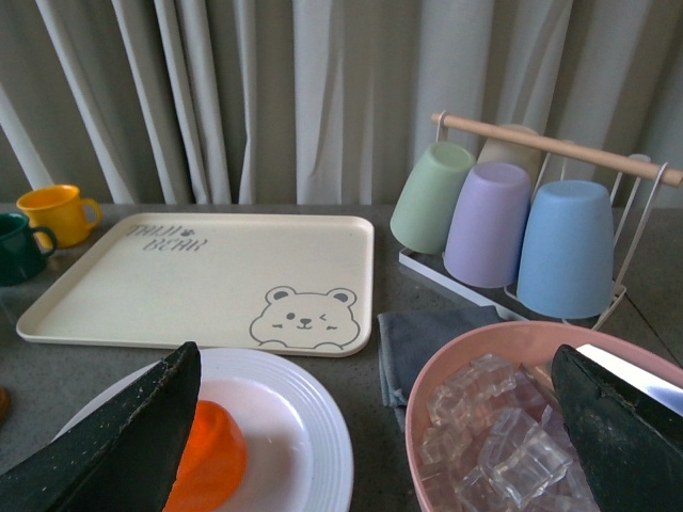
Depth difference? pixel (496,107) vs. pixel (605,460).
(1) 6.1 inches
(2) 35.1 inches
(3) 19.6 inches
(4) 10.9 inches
(3) 19.6 inches

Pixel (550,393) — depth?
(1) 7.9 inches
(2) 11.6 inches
(2) 11.6 inches

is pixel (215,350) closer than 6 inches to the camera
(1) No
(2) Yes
(1) No

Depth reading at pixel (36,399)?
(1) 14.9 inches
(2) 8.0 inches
(1) 14.9 inches

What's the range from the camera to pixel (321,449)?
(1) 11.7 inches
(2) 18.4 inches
(1) 11.7 inches

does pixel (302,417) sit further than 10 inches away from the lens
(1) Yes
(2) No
(1) Yes

